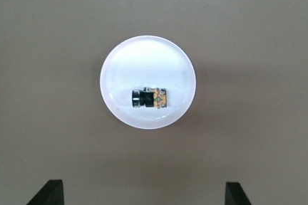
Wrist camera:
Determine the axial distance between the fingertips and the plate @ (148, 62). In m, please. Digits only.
0.382
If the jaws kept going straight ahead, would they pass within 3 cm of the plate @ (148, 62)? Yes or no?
no
